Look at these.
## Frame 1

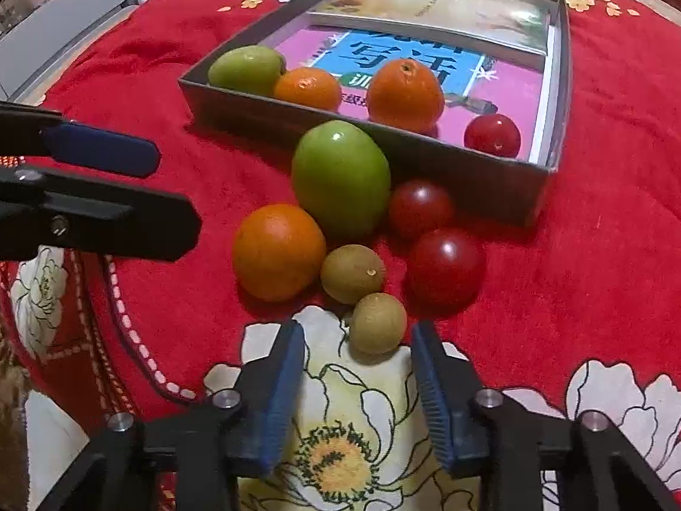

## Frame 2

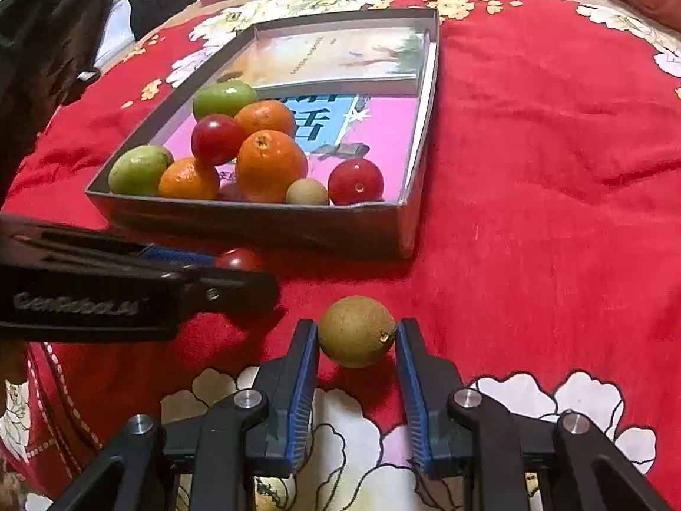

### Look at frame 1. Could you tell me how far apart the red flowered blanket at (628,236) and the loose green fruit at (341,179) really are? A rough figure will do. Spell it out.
fourteen centimetres

